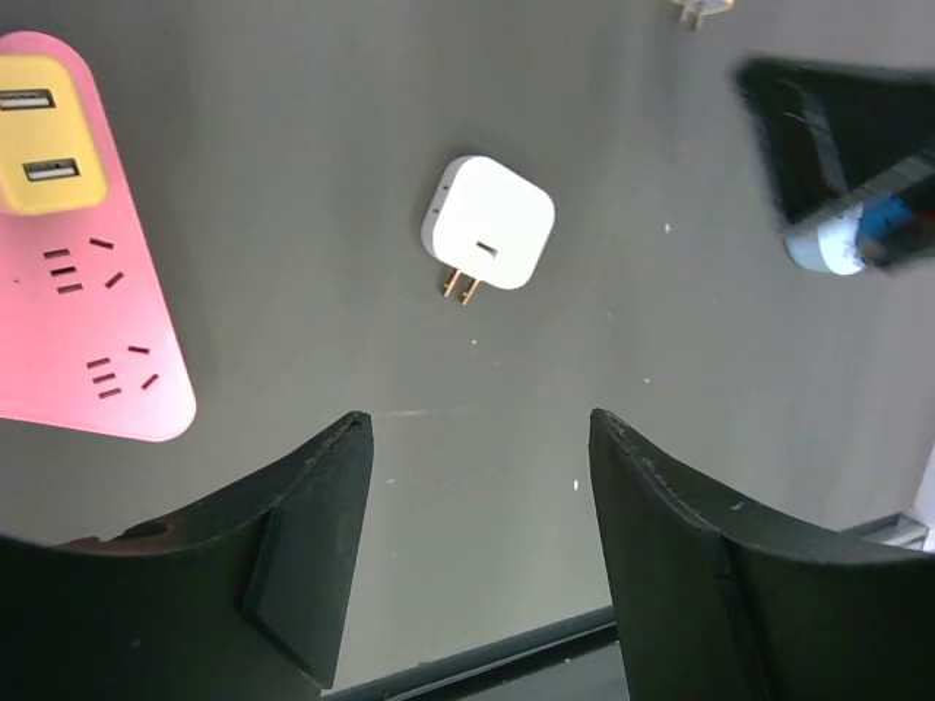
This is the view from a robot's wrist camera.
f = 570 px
Going straight to the white charger from the pink power strip, does the wrist move toward the image's left or right side?
Answer: right
Looking at a see-through print of this image from behind, is the white charger to the left or right of the pink power strip?
Answer: left
Would the camera flash's light be weaker by the time it reached the white charger than at the pink power strip?
Answer: yes
If the white charger were put where the pink power strip is and the pink power strip where the white charger is, would the pink power strip be moving toward the camera?
Answer: no
